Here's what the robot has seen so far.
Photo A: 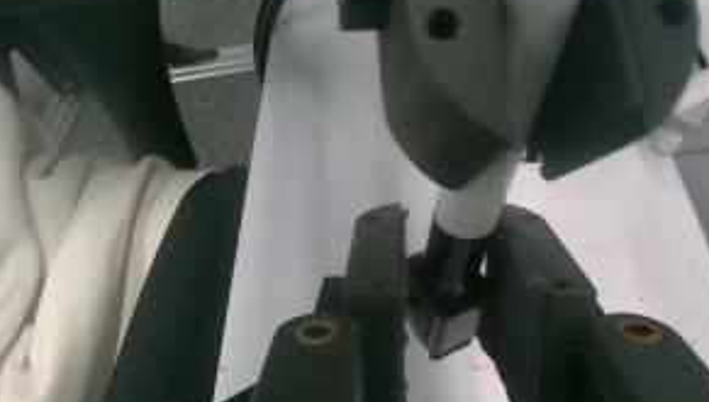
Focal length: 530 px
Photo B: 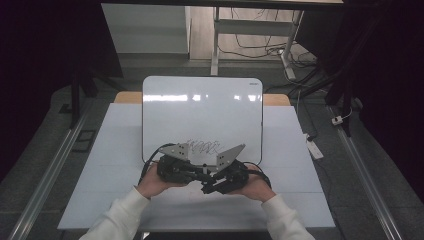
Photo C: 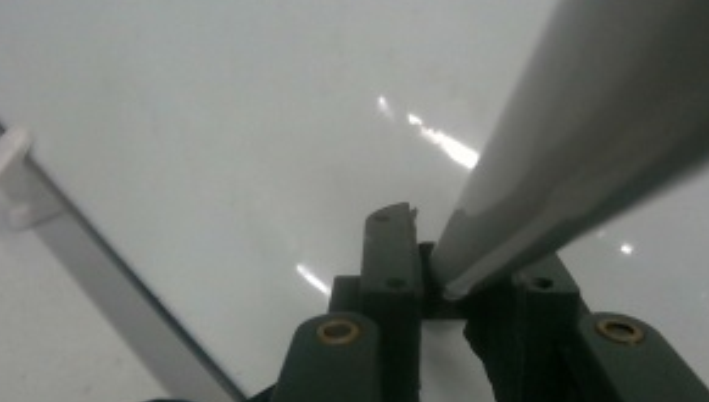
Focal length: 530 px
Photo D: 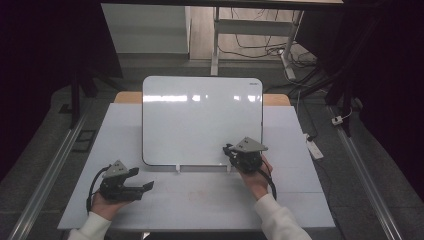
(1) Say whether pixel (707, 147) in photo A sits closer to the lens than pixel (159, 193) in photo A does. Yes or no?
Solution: Yes.
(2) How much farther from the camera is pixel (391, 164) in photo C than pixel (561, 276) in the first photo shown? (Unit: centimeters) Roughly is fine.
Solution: 7 centimeters.
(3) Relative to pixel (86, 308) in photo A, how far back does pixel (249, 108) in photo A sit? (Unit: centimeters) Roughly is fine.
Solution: 92 centimeters.
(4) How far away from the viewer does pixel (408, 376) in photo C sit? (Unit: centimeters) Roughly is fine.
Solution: 8 centimeters.
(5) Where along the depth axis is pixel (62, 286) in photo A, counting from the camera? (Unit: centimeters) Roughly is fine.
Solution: 30 centimeters.
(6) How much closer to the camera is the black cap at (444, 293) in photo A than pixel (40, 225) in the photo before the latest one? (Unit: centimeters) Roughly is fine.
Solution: 12 centimeters.
